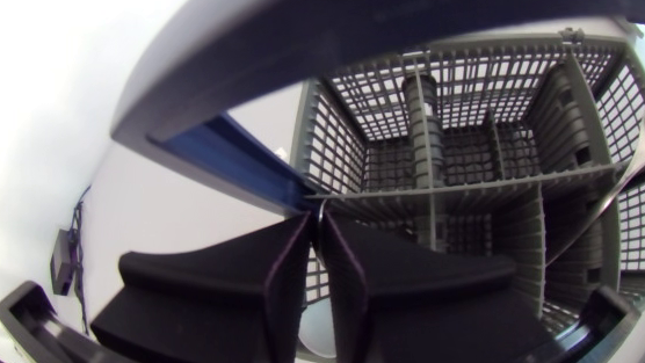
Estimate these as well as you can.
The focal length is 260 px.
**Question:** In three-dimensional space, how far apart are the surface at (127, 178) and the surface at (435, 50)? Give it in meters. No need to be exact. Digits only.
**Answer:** 0.52

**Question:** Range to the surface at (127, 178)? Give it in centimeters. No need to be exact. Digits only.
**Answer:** 40

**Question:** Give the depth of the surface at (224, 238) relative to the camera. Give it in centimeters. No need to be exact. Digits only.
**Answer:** 28

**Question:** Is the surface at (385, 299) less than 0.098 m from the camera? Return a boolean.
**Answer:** true

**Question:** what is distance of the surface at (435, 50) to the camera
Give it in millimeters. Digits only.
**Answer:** 112

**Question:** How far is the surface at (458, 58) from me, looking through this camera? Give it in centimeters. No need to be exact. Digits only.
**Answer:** 11

